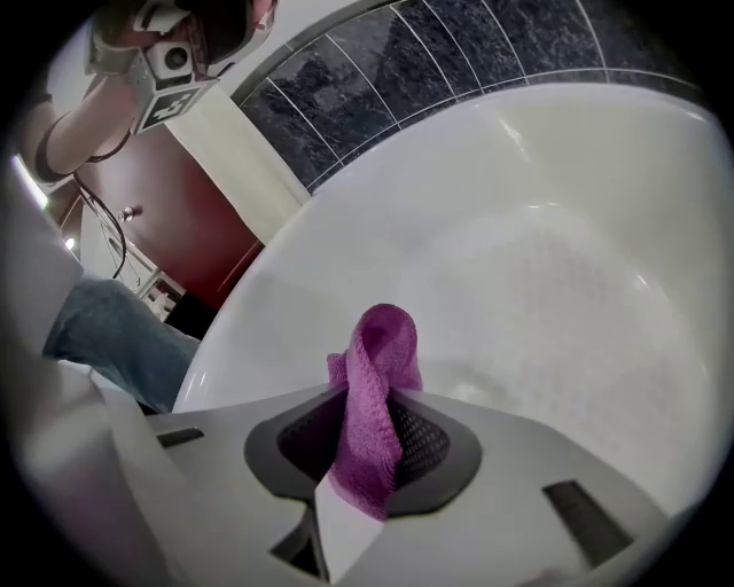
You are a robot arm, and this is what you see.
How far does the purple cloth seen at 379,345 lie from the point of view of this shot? The purple cloth seen at 379,345 sits about 92mm away.
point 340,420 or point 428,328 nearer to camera Closer: point 340,420
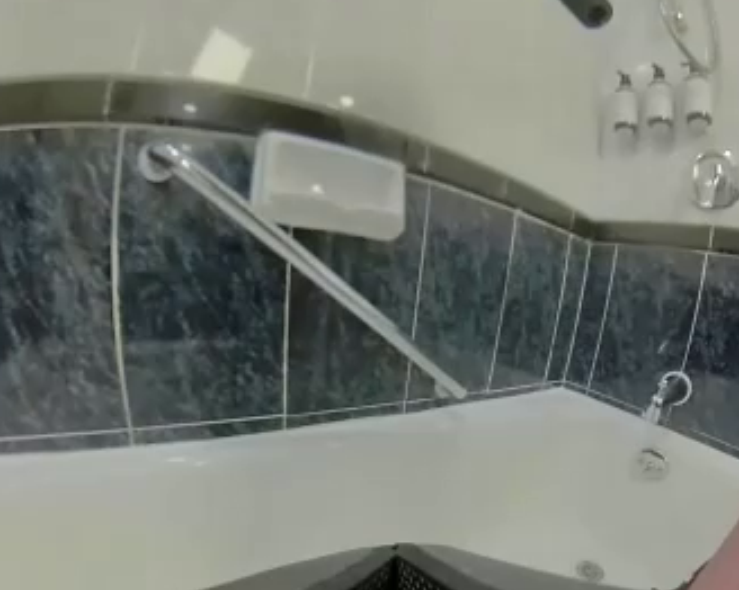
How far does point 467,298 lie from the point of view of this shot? Point 467,298 sits about 657mm away.
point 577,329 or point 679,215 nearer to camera Closer: point 679,215
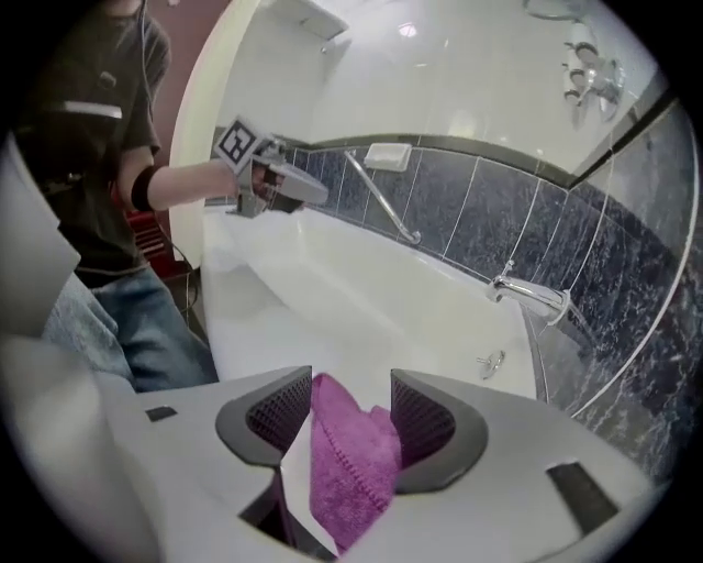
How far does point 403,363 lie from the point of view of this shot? Point 403,363 sits about 585mm away.
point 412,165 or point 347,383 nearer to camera Closer: point 347,383
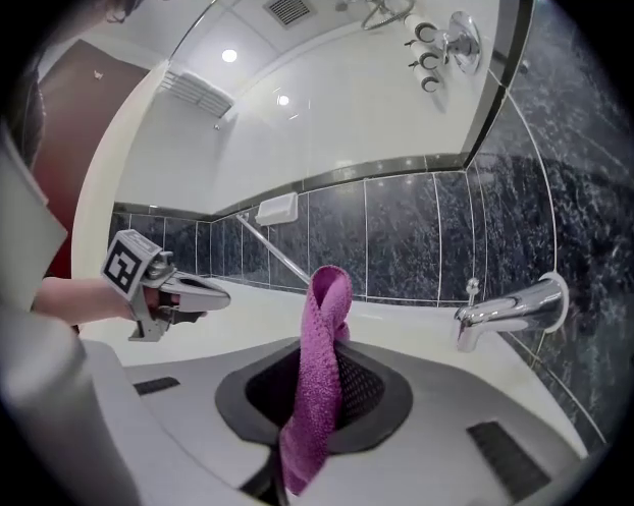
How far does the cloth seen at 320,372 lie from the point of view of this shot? The cloth seen at 320,372 sits about 56mm away.
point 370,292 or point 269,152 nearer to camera Closer: point 370,292
